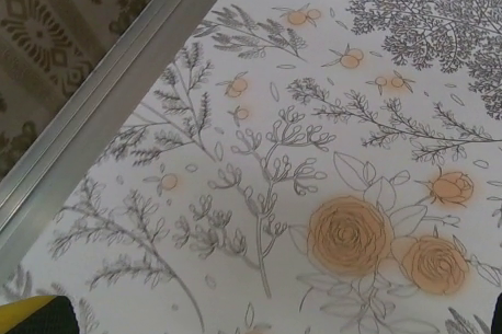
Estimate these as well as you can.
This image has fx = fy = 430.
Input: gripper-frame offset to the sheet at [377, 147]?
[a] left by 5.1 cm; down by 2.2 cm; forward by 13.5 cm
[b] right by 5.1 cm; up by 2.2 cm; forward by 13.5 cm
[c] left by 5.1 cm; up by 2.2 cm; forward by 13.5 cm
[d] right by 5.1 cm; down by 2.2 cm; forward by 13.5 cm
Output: [d]
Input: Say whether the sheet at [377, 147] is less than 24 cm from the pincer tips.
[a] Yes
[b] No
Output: [a]
